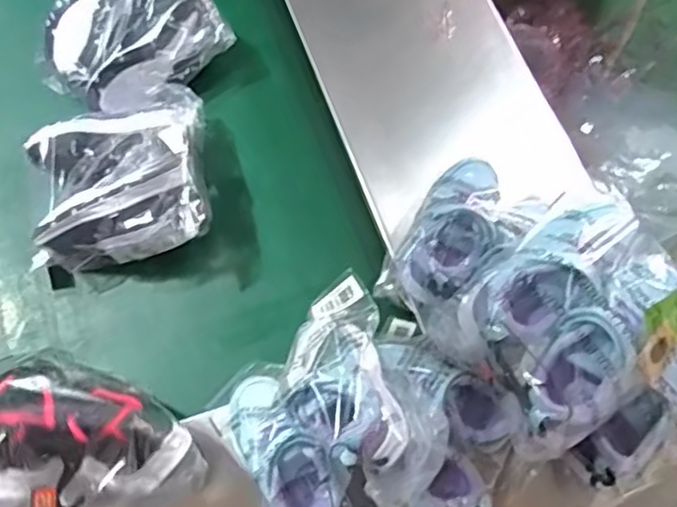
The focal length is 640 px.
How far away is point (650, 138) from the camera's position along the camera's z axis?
3.578ft

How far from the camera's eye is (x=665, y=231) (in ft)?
3.34

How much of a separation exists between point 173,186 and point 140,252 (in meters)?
0.09

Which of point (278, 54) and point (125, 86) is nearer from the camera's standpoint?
point (125, 86)

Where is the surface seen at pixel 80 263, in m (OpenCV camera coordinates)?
(-0.280, 0.012, 0.681)

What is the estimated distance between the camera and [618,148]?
1.10 meters

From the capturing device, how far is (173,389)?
0.69m

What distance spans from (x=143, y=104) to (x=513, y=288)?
46.9 centimetres

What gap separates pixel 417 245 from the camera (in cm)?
65.0

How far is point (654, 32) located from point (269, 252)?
2.675 ft

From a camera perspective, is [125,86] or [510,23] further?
[510,23]

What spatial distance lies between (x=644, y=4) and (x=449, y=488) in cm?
92.4

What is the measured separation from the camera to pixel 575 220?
1.948 feet

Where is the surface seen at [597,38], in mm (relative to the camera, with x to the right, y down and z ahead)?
(477, -396, 1244)

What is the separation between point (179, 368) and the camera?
2.272ft

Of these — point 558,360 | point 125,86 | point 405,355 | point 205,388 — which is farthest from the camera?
point 125,86

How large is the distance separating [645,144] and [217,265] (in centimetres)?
76.3

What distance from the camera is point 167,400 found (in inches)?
26.89

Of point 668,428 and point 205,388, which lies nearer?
point 668,428

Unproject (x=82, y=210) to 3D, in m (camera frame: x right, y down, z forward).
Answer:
(-0.269, -0.045, 0.661)

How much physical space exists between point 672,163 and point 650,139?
5.8 centimetres

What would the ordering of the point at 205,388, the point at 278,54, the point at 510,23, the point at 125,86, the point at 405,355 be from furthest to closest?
the point at 510,23 > the point at 278,54 > the point at 125,86 > the point at 205,388 > the point at 405,355

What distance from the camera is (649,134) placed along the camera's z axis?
3.595 feet
